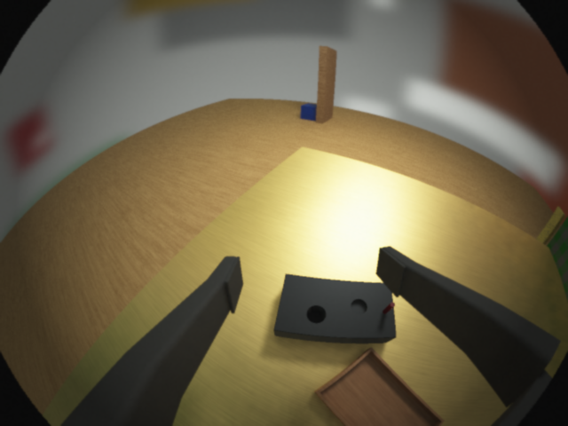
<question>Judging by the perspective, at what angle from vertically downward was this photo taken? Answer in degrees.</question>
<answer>49 degrees</answer>
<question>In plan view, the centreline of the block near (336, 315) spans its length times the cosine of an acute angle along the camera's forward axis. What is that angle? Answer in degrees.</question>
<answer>80 degrees</answer>
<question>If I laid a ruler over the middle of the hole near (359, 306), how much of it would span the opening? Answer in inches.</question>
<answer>0.6 inches</answer>
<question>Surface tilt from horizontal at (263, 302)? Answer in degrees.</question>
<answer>0 degrees</answer>
